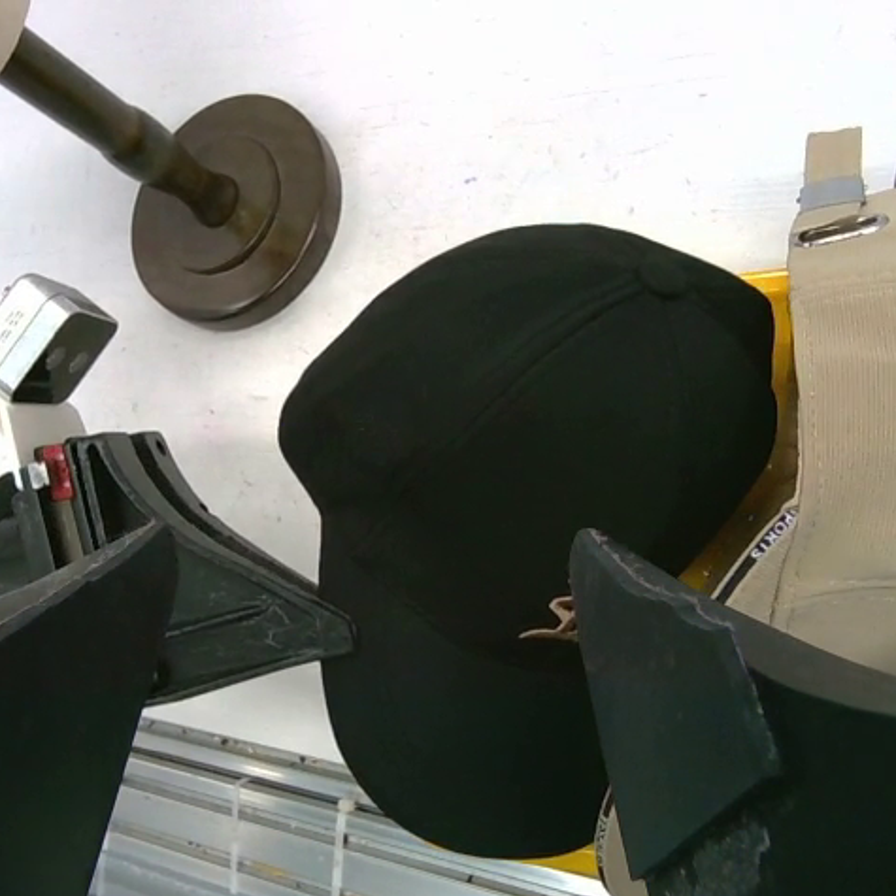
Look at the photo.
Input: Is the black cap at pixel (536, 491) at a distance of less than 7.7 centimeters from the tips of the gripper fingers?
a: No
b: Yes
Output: a
